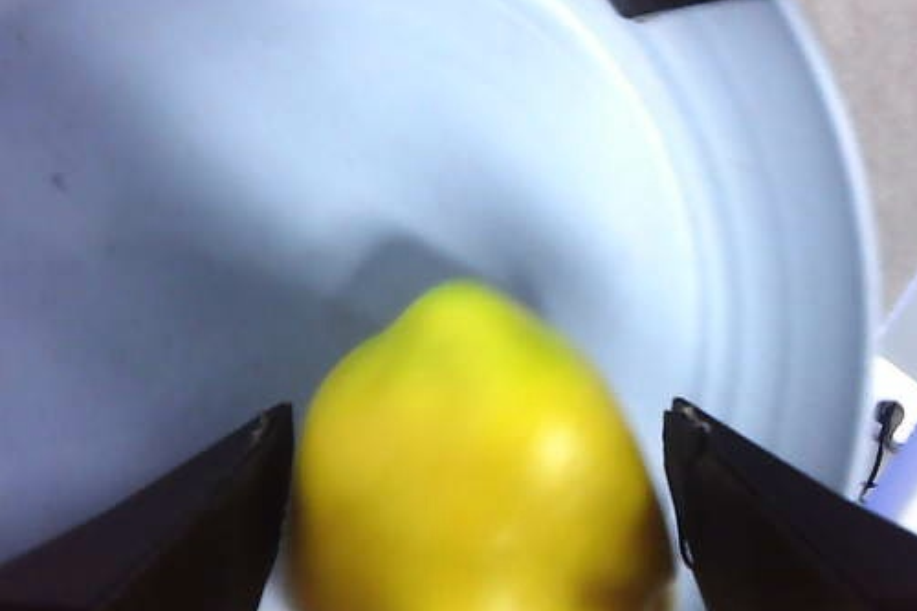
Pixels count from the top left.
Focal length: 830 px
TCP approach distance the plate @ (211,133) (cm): 5.7
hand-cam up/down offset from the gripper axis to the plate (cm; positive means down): -3.6
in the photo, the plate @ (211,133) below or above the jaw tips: above
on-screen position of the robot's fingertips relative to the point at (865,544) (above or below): above
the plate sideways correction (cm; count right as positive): -5.6
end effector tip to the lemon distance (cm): 2.5
